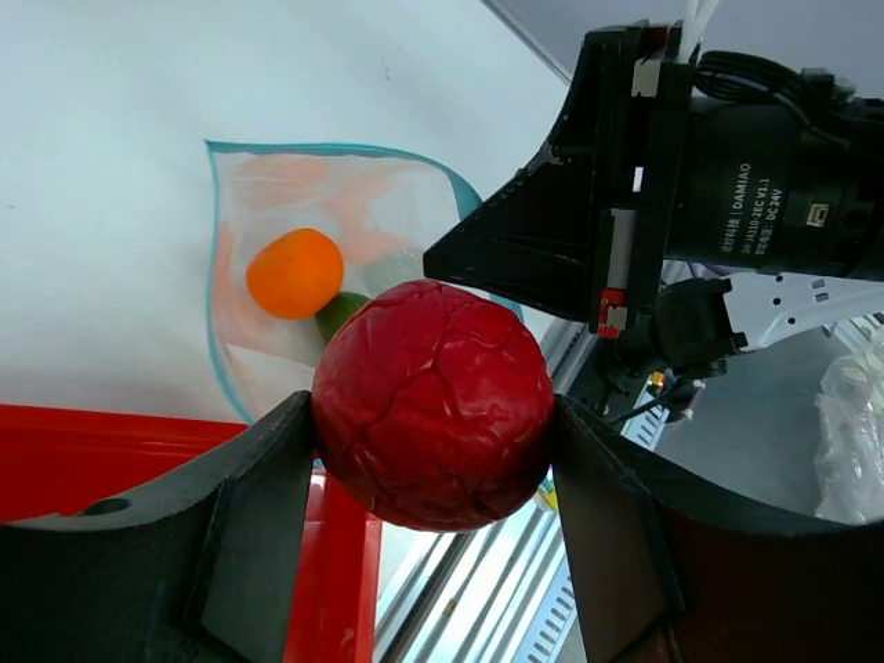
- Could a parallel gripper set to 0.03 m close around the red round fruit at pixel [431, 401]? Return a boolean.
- false
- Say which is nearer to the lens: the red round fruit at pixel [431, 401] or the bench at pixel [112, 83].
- Going with the red round fruit.
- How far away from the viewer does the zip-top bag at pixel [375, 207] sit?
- The depth is 51.0 cm.
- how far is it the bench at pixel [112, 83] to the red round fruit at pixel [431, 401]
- The distance is about 47.4 cm.
